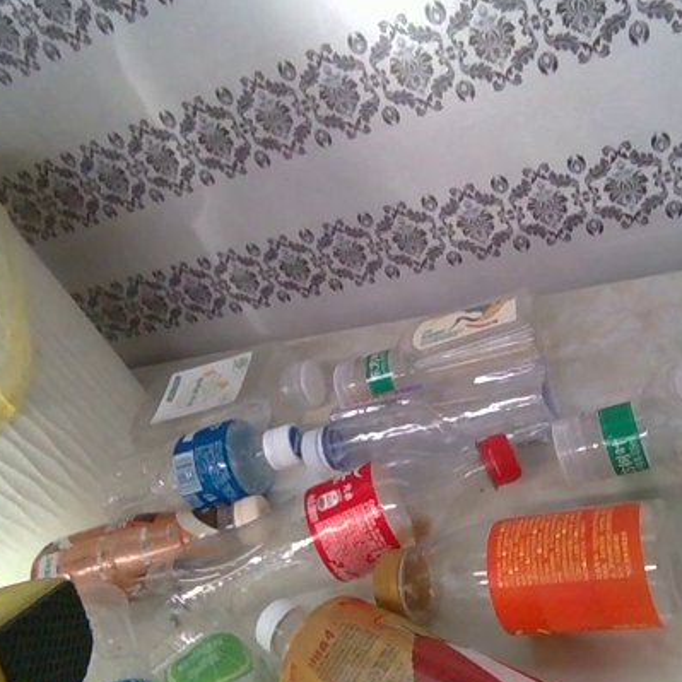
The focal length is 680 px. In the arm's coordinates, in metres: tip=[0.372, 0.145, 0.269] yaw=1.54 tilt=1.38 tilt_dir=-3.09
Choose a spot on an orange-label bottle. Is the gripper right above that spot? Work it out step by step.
Orange-label bottle: pixel (575, 570)
Going straight down, the gripper lands: below the picture
Offset right in the picture ≈ -0.005 m
Offset up in the picture ≈ 0.131 m
Picture right, in the arm's axes = (cos(yaw), sin(yaw)) = (cos(1.54), sin(1.54)) = (0.031, 1.000)
Picture up, in the arm's axes = (-sin(yaw), cos(yaw)) = (-1.000, 0.031)
Move = offset right * picture right + offset up * picture up = -0.005 * (0.031, 1.000) + 0.131 * (-1.000, 0.031) = (-0.131, -0.001) m
Target = tip + move = (0.372, 0.145) + (-0.131, -0.001) = (0.241, 0.144) m
Distance to move = sqrt((-0.131)^2 + (-0.001)^2) = 0.131 m
Lined up (within 0.02 m)? 0.131 >= 0.02, so no
